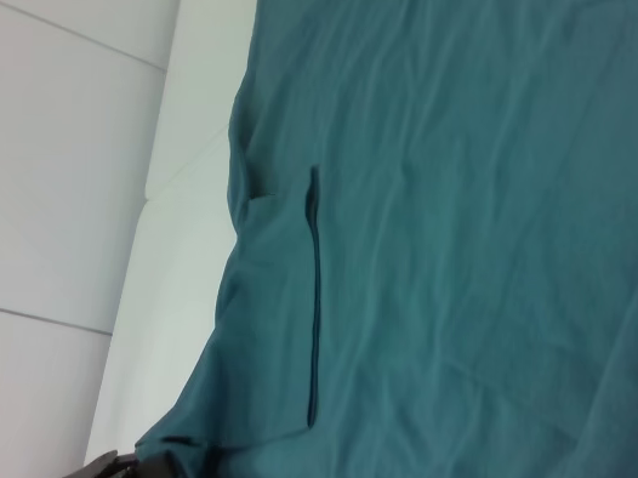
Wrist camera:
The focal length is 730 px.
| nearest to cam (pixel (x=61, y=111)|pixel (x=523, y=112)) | pixel (x=523, y=112) |
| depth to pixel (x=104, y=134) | 100.8 cm |
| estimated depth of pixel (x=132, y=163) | 102.2 cm |
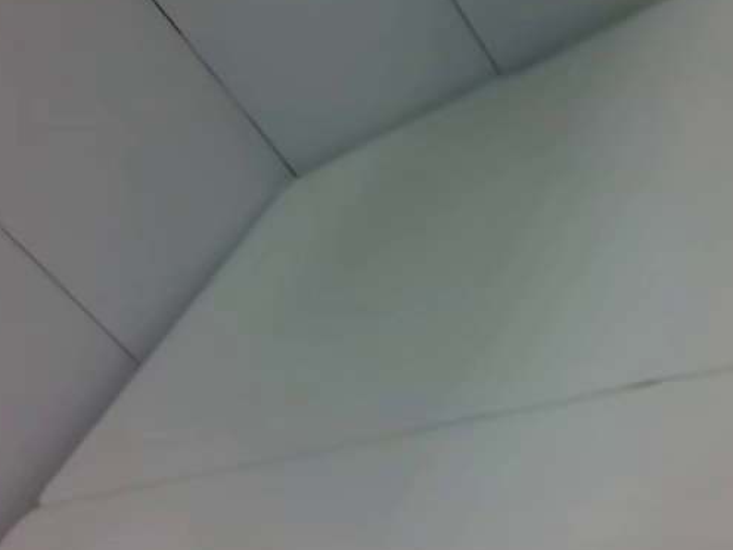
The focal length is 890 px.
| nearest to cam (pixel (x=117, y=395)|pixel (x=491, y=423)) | pixel (x=491, y=423) |
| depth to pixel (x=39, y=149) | 107.0 cm |
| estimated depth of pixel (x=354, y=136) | 121.9 cm |
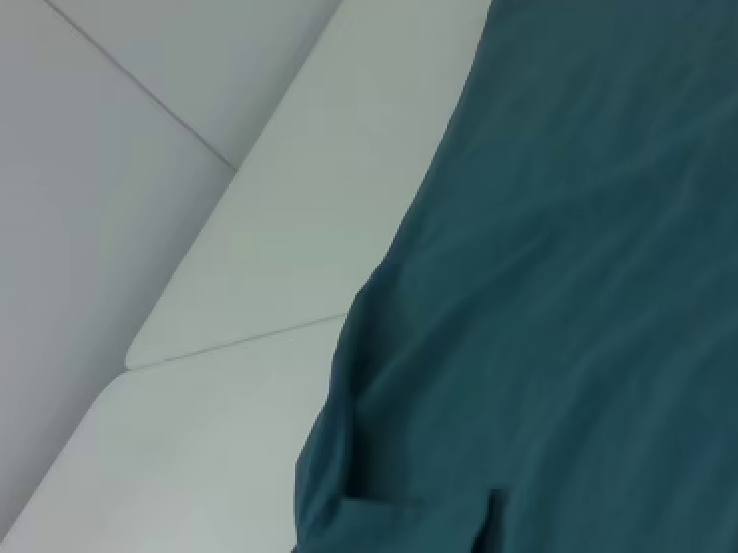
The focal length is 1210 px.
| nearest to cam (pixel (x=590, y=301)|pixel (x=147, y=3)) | pixel (x=590, y=301) |
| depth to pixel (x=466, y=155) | 68.0 cm |
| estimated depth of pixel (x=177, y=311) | 88.2 cm |
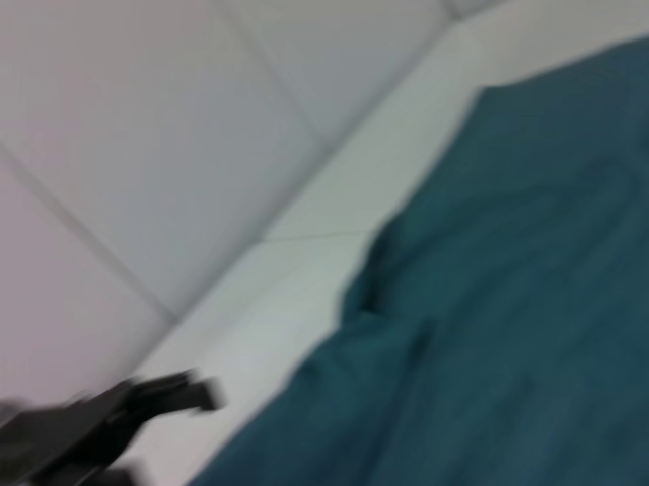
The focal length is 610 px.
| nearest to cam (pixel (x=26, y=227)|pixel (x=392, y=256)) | pixel (x=392, y=256) |
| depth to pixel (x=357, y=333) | 53.7 cm |
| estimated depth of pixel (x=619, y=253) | 42.5 cm |
